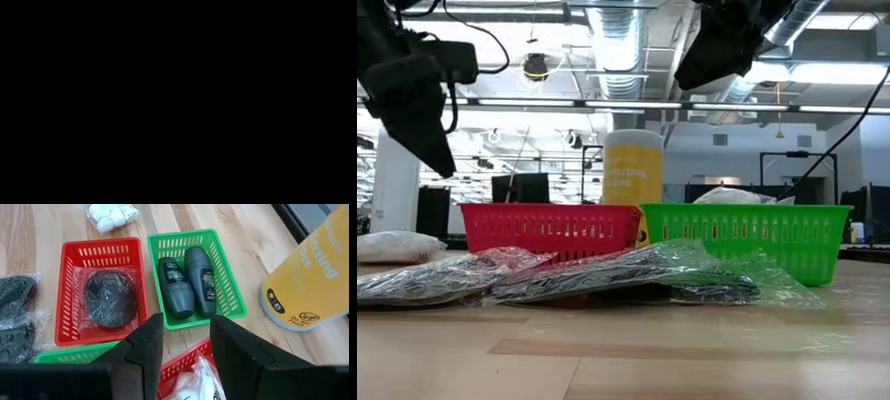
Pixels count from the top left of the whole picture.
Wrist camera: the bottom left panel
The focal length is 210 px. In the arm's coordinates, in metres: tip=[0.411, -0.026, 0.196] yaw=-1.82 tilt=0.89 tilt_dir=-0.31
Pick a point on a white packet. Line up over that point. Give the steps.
White packet: at (196, 384)
Where the gripper would land: (165, 367)
Gap right in the image ≈ 0.029 m
Gap up in the image ≈ -0.020 m
Image right, in the arm's axes = (cos(yaw), sin(yaw)) = (cos(-1.82), sin(-1.82)) = (-0.247, -0.969)
Image up, in the arm's axes = (-sin(yaw), cos(yaw)) = (0.969, -0.247)
Move = gap right · image right + gap up · image up = 0.029 · (-0.247, -0.969) + (-0.020) · (0.969, -0.247) = (-0.027, -0.023) m
New position = tip + move = (0.411, -0.026) + (-0.027, -0.023) = (0.384, -0.049) m
Length of the move = √((-0.027)² + (-0.023)²) = 0.035 m
Lined up already (within 0.02 m)? 0.035 ≥ 0.02, so no
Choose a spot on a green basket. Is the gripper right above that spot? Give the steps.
Green basket: at (225, 280)
Where the gripper would land: (165, 367)
Gap right in the image ≈ 0.090 m
Gap up in the image ≈ 0.127 m
Image right, in the arm's axes = (cos(yaw), sin(yaw)) = (cos(-1.82), sin(-1.82)) = (-0.247, -0.969)
Image up, in the arm's axes = (-sin(yaw), cos(yaw)) = (0.969, -0.247)
Move = gap right · image right + gap up · image up = 0.090 · (-0.247, -0.969) + 0.127 · (0.969, -0.247) = (0.101, -0.119) m
New position = tip + move = (0.411, -0.026) + (0.101, -0.119) = (0.512, -0.145) m
Length of the move = √(0.101² + (-0.119)²) = 0.156 m
Lined up (within 0.02 m)? 0.156 ≥ 0.02, so no
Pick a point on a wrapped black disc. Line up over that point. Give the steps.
Wrapped black disc: at (110, 299)
Where the gripper would land: (165, 367)
Gap right in the image ≈ -0.079 m
Gap up in the image ≈ 0.095 m
Image right, in the arm's axes = (cos(yaw), sin(yaw)) = (cos(-1.82), sin(-1.82)) = (-0.247, -0.969)
Image up, in the arm's axes = (-sin(yaw), cos(yaw)) = (0.969, -0.247)
Move = gap right · image right + gap up · image up = -0.079 · (-0.247, -0.969) + 0.095 · (0.969, -0.247) = (0.112, 0.053) m
New position = tip + move = (0.411, -0.026) + (0.112, 0.053) = (0.523, 0.027) m
Length of the move = √(0.112² + 0.053²) = 0.124 m
Lined up already (within 0.02 m)? 0.124 ≥ 0.02, so no
